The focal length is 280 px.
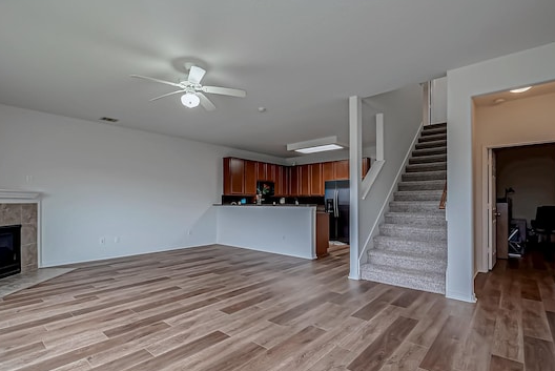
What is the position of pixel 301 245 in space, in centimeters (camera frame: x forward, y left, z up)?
(569, -46, -123)

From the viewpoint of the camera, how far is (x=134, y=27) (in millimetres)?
2379

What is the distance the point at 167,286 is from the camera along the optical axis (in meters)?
3.62

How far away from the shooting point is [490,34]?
2743 millimetres

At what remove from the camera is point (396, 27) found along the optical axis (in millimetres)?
2563

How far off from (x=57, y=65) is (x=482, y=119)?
6151 mm

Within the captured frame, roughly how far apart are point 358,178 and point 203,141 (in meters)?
4.15

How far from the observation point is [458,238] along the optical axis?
3.40 m

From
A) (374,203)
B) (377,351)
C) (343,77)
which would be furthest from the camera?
(374,203)

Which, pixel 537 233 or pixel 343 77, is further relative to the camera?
pixel 537 233

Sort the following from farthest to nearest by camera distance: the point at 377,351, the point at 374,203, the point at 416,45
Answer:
the point at 374,203 > the point at 416,45 > the point at 377,351

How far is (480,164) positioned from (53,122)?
23.9 ft

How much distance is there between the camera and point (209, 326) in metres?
2.49

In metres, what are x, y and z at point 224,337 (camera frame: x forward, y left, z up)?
(2.29, 0.45, -1.29)

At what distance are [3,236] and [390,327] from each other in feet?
17.6

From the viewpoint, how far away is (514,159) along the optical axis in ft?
27.3

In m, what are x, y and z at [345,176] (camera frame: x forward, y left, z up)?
(7.94, -1.84, 0.24)

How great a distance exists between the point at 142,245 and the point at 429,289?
17.2ft

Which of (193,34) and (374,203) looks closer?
(193,34)

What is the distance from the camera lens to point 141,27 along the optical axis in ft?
7.81

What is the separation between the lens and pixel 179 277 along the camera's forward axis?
4.02 m

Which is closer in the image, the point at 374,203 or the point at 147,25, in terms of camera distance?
the point at 147,25

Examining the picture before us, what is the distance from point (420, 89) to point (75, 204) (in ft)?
24.8
